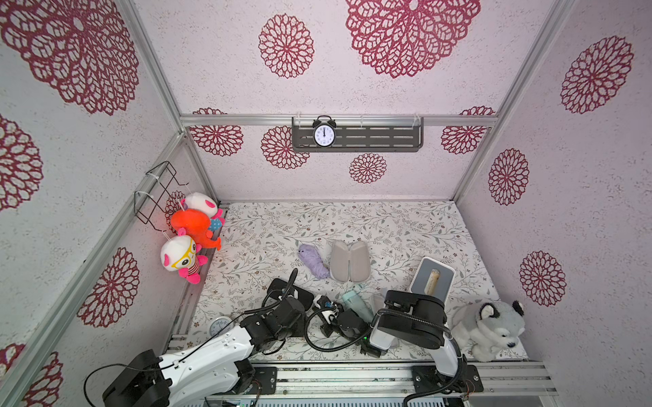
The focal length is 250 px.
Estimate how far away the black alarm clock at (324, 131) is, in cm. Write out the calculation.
Physical size ≈ 12.6 cm
Edge pixels: (324, 114), (324, 148)
Size in pixels = 148 − 114 = 34 px
Depth = focal length × physical size / size in pixels = 250 × 12.6 / 34 = 92.6 cm
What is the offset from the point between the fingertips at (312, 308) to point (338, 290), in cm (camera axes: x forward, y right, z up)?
5.4, 9.4, 4.7
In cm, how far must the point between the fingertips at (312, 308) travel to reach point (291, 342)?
12.9
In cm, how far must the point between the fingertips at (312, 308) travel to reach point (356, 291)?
17.3
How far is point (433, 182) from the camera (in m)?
1.22
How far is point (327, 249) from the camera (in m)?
1.06
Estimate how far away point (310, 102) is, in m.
0.91
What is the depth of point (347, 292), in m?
0.93
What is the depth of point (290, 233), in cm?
112.2
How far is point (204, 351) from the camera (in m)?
0.50
